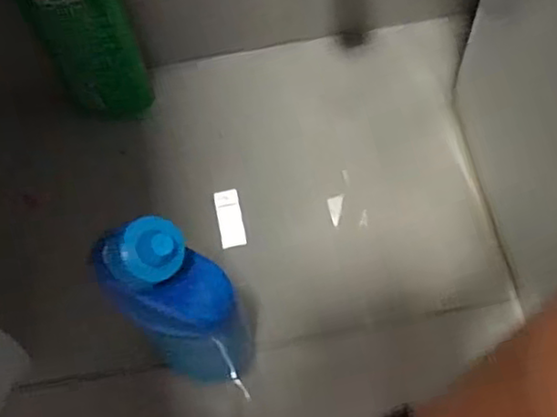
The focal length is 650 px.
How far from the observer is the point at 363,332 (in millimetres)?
572

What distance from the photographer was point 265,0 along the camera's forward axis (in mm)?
577

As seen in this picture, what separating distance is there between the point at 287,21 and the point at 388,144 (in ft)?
0.470

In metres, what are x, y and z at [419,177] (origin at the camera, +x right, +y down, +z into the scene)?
(0.124, -0.028, 0.578)

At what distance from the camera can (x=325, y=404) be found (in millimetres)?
557

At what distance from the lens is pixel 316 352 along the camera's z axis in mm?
566

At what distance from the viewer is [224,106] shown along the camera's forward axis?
1.954ft

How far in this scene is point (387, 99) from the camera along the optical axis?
585 mm

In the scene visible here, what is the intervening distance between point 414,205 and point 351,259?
7.3 cm

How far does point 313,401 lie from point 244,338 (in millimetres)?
82

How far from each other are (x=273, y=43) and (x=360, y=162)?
0.135 metres

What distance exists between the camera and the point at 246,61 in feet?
1.960

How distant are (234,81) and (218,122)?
4.1 centimetres

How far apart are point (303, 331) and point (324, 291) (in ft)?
0.131

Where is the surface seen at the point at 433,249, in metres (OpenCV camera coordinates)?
(0.135, 0.035, 0.574)

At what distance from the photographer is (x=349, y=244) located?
58.1 centimetres

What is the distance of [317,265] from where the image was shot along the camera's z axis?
22.84 inches

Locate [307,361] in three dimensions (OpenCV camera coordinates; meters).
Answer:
(0.025, 0.133, 0.564)
